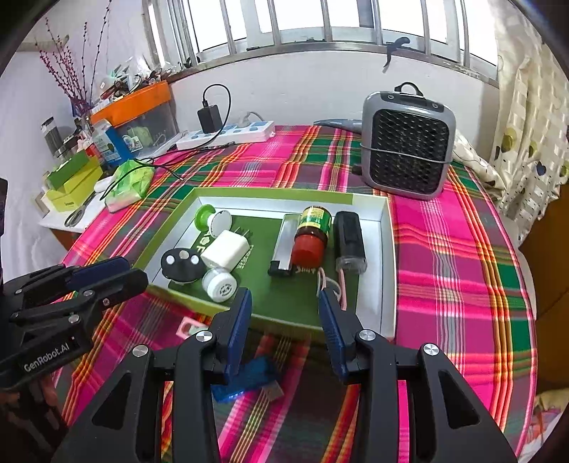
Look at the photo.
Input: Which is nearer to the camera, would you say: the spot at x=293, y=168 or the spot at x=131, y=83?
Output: spot at x=293, y=168
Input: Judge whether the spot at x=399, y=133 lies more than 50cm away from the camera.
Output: No
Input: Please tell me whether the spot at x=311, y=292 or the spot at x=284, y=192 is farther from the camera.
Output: spot at x=284, y=192
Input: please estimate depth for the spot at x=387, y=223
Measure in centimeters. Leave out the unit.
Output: 19.0
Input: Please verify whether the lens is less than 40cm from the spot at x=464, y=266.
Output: Yes
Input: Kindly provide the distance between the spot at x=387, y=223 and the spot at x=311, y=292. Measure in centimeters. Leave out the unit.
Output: 9.6
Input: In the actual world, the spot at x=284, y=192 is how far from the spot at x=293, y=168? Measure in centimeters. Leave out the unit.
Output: 9.9
